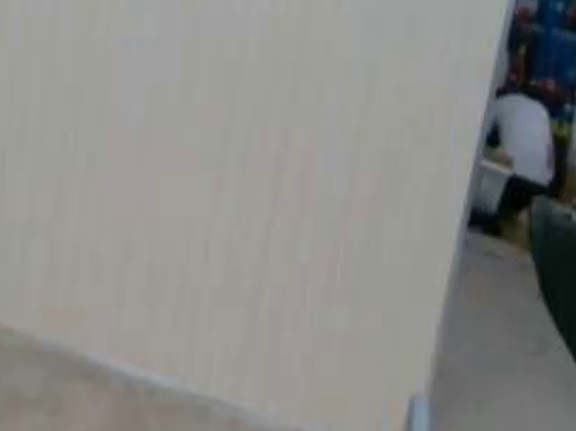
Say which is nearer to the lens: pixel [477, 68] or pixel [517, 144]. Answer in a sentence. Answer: Pixel [477, 68] is in front.
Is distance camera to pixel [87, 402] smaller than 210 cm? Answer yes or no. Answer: yes
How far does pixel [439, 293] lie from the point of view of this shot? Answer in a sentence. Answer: The depth is 124.1 cm.
